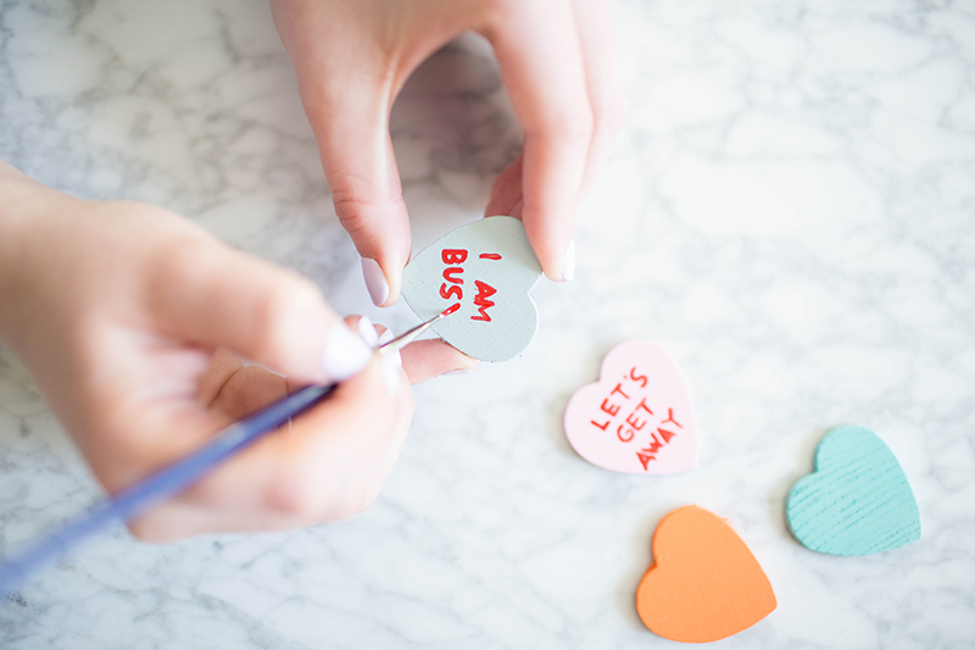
(1) Not the length, the width: how wide is the pink foam heart @ 635,414? In centimetres, please. Tell me briefly.
Solution: About 3.9 centimeters across.
(2) Judging by the image, how wide do you think the gray foam heart @ 478,288 is? In centimetres, please. Tell me briefly.
Solution: Probably around 3.6 centimeters.
(3) would the orange foam heart @ 701,581 be more than 2 centimeters across
Reply YES or NO.
Solution: YES
(4) In the real world, how wide is the teal foam heart @ 853,498? In centimetres, please. Tell me briefly.
Solution: It's about 3.9 centimeters across.
(5) Estimate the camera's range to the teal foam heart @ 853,498. In centimetres, please. Tell me briefly.
Solution: The depth is 21.6 centimeters.
